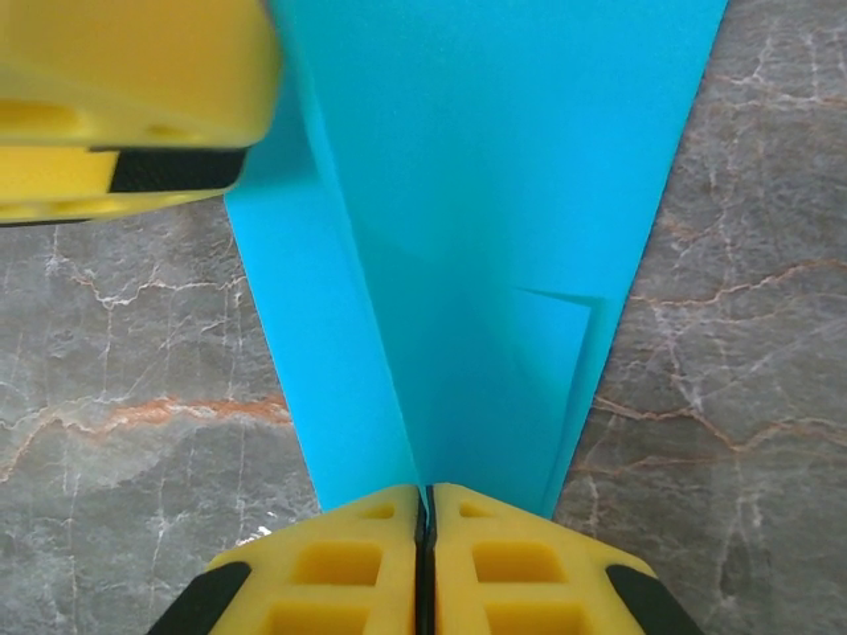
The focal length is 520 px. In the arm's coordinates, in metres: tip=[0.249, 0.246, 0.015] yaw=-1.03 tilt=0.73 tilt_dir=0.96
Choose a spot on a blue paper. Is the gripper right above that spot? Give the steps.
Blue paper: at (442, 230)
Going straight down, the gripper lands at: (436, 505)
Error right in the image ≈ 0.001 m
Error up in the image ≈ 0.053 m
Image right, in the arm's axes = (cos(yaw), sin(yaw)) = (cos(-1.03), sin(-1.03)) = (0.515, -0.857)
Image up, in the arm's axes = (-sin(yaw), cos(yaw)) = (0.857, 0.515)
Move = error right * image right + error up * image up = 0.001 * (0.515, -0.857) + 0.053 * (0.857, 0.515) = (0.046, 0.026) m
Target = tip + move = (0.249, 0.246) + (0.046, 0.026) = (0.295, 0.272) m
Length of the move = sqrt(0.046^2 + 0.026^2) = 0.053 m
Lined up (within 0.02 m)? 0.053 >= 0.02, so no
